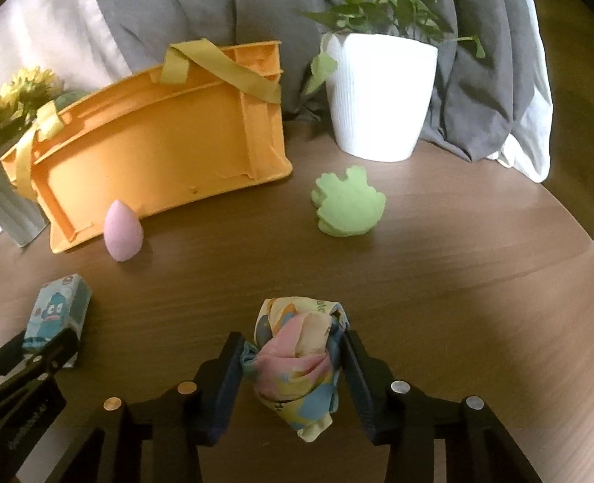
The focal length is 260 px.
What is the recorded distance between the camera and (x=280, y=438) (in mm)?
102

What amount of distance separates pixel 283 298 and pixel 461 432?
95 millimetres

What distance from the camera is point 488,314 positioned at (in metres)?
0.14

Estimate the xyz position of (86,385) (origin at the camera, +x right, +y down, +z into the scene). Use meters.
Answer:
(-0.145, 0.094, 0.115)

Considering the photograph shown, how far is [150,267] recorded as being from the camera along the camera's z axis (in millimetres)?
192

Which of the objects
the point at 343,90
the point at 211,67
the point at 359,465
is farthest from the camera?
the point at 343,90

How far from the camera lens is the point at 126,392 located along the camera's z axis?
4.57 inches

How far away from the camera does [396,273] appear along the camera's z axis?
0.17 meters

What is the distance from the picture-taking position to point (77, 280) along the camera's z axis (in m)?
0.15

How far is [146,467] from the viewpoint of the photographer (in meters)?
0.08

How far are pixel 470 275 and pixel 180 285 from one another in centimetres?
21.9

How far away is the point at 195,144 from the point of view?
21.2cm

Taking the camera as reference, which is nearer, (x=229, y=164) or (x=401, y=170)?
(x=229, y=164)

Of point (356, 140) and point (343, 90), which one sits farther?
point (356, 140)

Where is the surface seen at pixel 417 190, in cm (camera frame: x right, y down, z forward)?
(12.7, -5.7, 25.4)

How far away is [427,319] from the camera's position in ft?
0.48

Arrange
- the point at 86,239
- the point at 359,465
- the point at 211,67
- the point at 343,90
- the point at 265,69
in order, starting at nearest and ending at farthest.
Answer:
1. the point at 359,465
2. the point at 211,67
3. the point at 265,69
4. the point at 86,239
5. the point at 343,90

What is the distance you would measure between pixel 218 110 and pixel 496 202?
1.023 ft

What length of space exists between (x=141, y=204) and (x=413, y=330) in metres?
0.26

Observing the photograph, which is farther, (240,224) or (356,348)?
(240,224)

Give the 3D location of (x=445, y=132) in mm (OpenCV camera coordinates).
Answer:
(236, -180, 346)

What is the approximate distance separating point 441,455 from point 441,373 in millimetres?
49

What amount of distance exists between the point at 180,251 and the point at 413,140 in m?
0.29
